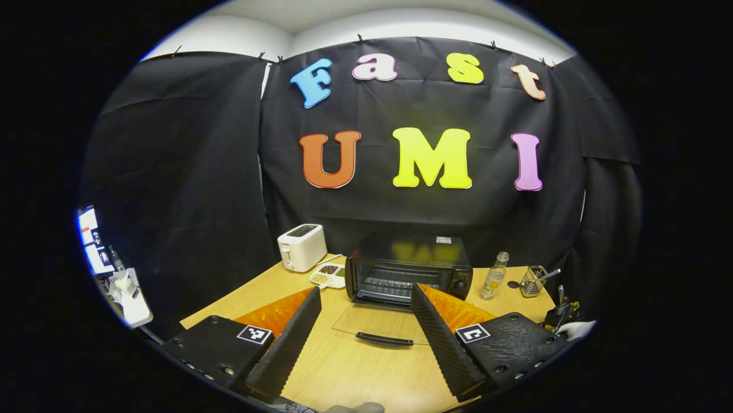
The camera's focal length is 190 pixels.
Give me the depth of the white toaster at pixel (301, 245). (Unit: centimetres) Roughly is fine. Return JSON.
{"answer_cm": 65}
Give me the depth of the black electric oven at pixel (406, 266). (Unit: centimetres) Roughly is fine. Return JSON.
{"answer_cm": 43}
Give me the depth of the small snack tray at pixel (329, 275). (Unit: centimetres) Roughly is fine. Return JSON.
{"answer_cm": 64}
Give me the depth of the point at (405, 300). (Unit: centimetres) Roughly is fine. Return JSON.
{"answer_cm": 47}
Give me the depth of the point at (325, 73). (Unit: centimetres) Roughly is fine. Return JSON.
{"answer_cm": 74}
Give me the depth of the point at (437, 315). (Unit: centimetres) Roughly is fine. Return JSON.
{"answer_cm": 9}
